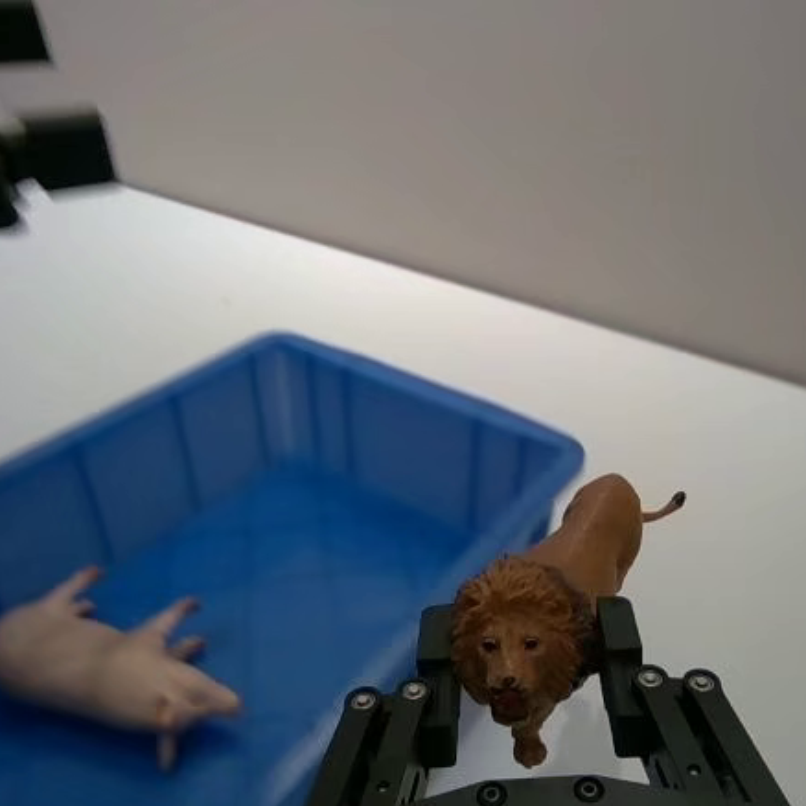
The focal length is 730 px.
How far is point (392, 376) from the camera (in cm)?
33.9
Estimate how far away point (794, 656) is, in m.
0.311
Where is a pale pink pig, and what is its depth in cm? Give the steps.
Position in the image: (54, 657)
Edge pixels: (15, 607), (237, 711)
Apparent span = √((237 − 15)² + (711 − 607)²) = 245 px
True span ≈ 8.9 cm
Depth = focal length × true span ÷ apparent span = 730 × 8.9 ÷ 245 = 26.5 cm
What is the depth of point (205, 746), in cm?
25.3
